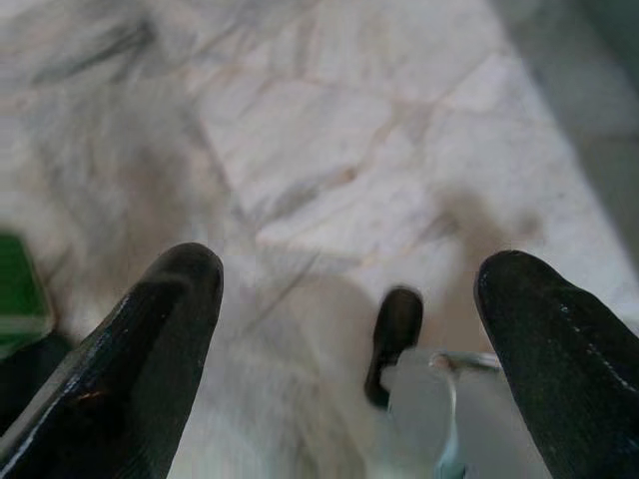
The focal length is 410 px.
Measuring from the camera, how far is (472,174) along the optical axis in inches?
27.64

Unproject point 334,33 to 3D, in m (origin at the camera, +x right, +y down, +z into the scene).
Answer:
(0.019, -0.376, 0.743)

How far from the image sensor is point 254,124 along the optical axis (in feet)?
2.40

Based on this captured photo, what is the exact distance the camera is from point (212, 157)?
0.73 meters

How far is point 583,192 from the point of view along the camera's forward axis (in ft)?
2.30

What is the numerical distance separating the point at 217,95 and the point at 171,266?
2.405 ft

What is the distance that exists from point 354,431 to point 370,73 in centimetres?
62.0

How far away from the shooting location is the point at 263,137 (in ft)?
2.39

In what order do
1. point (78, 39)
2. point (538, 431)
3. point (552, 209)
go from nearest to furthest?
point (538, 431) → point (552, 209) → point (78, 39)

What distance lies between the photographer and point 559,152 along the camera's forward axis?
71.1 cm

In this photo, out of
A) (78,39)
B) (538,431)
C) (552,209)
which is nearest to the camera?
(538,431)

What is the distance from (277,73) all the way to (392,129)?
236 millimetres

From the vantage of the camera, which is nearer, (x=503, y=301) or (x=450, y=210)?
(x=503, y=301)

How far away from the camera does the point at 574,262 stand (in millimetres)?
683

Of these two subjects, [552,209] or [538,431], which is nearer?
[538,431]

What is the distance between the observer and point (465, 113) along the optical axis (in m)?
0.72

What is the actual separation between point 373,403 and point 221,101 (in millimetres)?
592

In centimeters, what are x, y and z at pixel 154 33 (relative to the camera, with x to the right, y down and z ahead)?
(-33.0, -39.6, 78.1)

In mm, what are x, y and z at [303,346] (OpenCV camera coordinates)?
(-36, 184, 679)

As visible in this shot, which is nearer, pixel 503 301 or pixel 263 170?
pixel 503 301

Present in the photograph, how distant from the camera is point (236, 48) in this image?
75.2 cm

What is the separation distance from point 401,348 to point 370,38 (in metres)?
0.55

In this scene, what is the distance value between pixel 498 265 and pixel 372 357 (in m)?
0.60
